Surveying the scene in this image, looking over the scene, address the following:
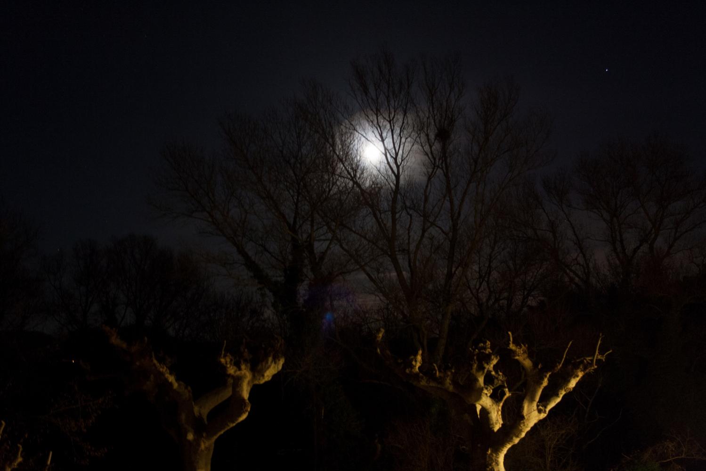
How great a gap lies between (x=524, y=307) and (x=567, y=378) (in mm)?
16865

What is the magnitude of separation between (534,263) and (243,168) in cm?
1632

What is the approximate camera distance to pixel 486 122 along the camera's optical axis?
21.2 meters

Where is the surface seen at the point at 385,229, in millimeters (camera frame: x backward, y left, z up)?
(-22219, -1209, 231)

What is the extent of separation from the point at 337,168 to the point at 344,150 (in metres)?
0.71

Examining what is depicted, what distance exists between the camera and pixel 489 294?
26.8m

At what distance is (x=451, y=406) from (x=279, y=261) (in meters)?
10.3

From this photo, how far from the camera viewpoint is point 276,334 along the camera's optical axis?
67.4 ft

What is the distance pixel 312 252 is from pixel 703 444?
55.7 ft

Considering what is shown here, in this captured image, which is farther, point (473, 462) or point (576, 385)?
point (576, 385)

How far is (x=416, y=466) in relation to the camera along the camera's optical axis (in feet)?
59.7

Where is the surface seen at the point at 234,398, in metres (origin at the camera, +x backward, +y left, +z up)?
(-12.38, 2.49, -3.43)

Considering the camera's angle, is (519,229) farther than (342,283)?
Yes

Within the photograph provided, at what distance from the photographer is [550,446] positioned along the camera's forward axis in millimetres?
17453

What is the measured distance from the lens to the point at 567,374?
12125 millimetres

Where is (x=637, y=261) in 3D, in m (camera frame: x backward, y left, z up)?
(-30.34, -14.66, -1.36)

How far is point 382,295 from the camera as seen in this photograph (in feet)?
72.8

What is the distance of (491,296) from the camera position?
92.0 feet

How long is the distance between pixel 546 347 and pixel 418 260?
5.79 meters

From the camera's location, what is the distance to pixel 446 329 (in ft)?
73.7

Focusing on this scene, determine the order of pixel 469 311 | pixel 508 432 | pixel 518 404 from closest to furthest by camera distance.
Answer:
pixel 508 432 < pixel 518 404 < pixel 469 311

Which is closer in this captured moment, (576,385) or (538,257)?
(576,385)

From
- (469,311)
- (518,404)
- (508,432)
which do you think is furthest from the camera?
(469,311)
